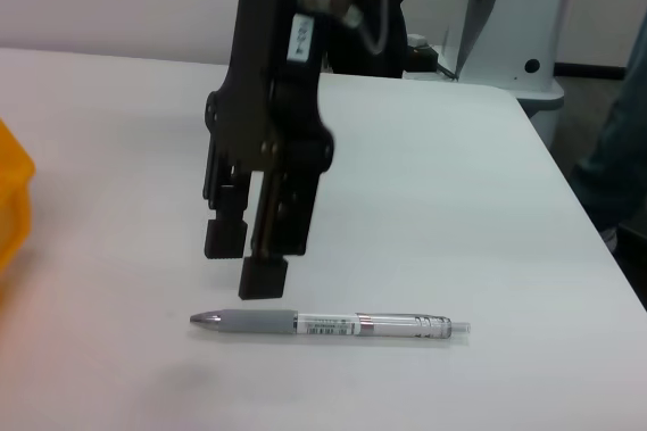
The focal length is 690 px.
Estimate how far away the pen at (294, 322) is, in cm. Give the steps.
Actual size ~ 15.3 cm
Opposite edges: (190, 320), (468, 328)
Size in the image = sqrt((468 - 190)**2 + (328 - 320)**2) = 278 px
Depth = focal length * actual size / size in the image = 690 * 15.3 / 278 = 38.0 cm
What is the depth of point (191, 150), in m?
0.542
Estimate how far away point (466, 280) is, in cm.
43.0
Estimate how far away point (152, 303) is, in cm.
38.5
